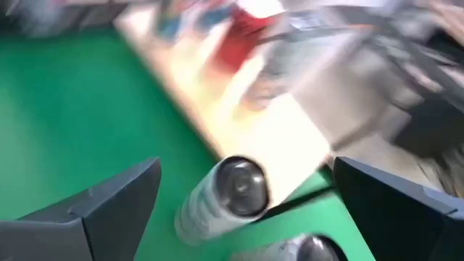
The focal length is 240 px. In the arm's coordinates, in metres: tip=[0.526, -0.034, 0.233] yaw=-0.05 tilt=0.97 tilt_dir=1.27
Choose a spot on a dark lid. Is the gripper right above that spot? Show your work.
Dark lid: pixel (241, 178)
Spot straight below the gripper: (176, 239)
Offset right in the picture ~ 0.028 m
Offset up in the picture ~ 0.030 m
Picture right, in the arm's axes = (cos(yaw), sin(yaw)) = (cos(-0.05), sin(-0.05)) = (0.999, -0.050)
Picture up, in the arm's axes = (-sin(yaw), cos(yaw)) = (0.050, 0.999)
Move = offset right * picture right + offset up * picture up = 0.028 * (0.999, -0.050) + 0.030 * (0.050, 0.999) = (0.029, 0.029) m
Goal = tip + move = (0.526, -0.034) + (0.029, 0.029) = (0.555, -0.005) m
Distance to move = sqrt(0.029**2 + 0.029**2) = 0.041 m
Lined up (within 0.02 m)? 0.041 >= 0.02, so no
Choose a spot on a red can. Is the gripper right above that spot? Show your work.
Red can: pixel (255, 14)
Spot straight below the gripper: (176, 239)
Offset right in the picture ~ 0.050 m
Offset up in the picture ~ 0.270 m
Picture right, in the arm's axes = (cos(yaw), sin(yaw)) = (cos(-0.05), sin(-0.05)) = (0.999, -0.050)
Picture up, in the arm's axes = (-sin(yaw), cos(yaw)) = (0.050, 0.999)
Move = offset right * picture right + offset up * picture up = 0.050 * (0.999, -0.050) + 0.270 * (0.050, 0.999) = (0.063, 0.267) m
Goal = tip + move = (0.526, -0.034) + (0.063, 0.267) = (0.589, 0.233) m
Distance to move = sqrt(0.063**2 + 0.267**2) = 0.274 m
Lined up (within 0.02 m)? 0.274 >= 0.02, so no
